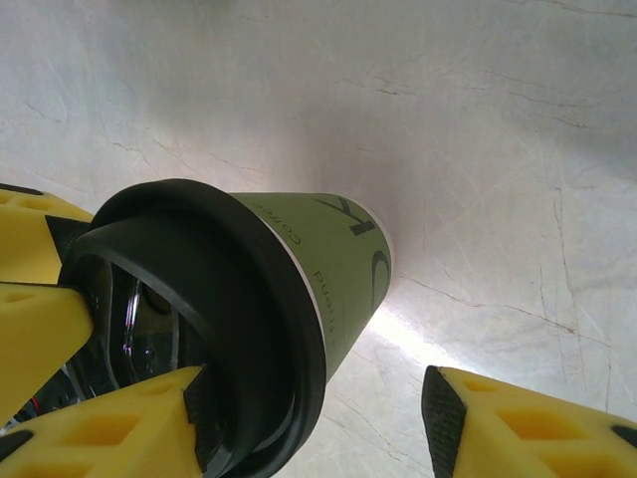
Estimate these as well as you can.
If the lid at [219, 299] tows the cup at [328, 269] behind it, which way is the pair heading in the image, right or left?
left
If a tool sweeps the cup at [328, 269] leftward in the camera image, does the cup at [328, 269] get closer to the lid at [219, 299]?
yes
